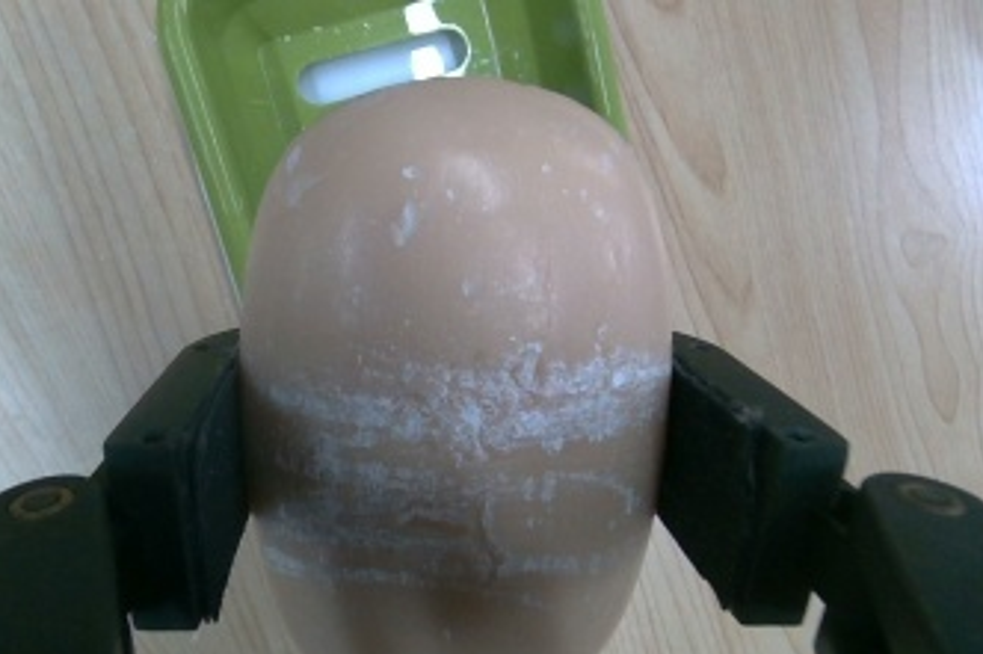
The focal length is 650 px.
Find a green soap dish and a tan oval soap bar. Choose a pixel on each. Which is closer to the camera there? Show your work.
Green soap dish: pixel (270, 57), depth ~ 15.0 cm
Tan oval soap bar: pixel (457, 318), depth ~ 6.6 cm
Compare the depths: 6.6 < 15.0
Closer: tan oval soap bar
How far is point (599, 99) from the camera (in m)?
0.136
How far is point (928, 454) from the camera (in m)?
0.198
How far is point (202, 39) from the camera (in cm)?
13.1
